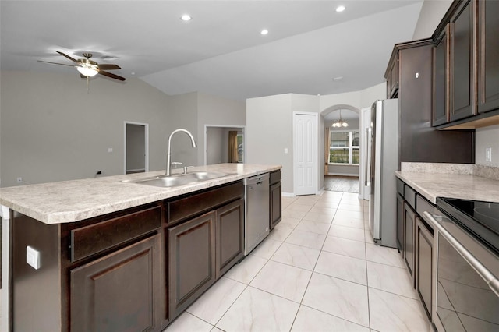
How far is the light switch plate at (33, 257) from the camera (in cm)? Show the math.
Endpoints: (33, 247), (33, 268)
Actual span ≈ 9.3 cm
Span in the image = 268 − 247 = 21 px
Focal length ≈ 210 px
Depth = focal length × actual span ÷ span in the image = 210 × 9.3 ÷ 21 = 93.0 cm
